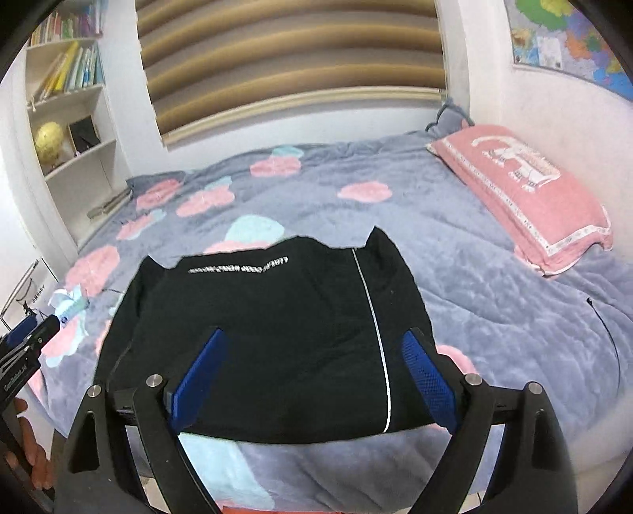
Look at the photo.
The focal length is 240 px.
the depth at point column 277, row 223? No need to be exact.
60 centimetres

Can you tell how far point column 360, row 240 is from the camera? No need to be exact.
50 centimetres

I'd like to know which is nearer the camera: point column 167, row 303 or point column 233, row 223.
Point column 167, row 303

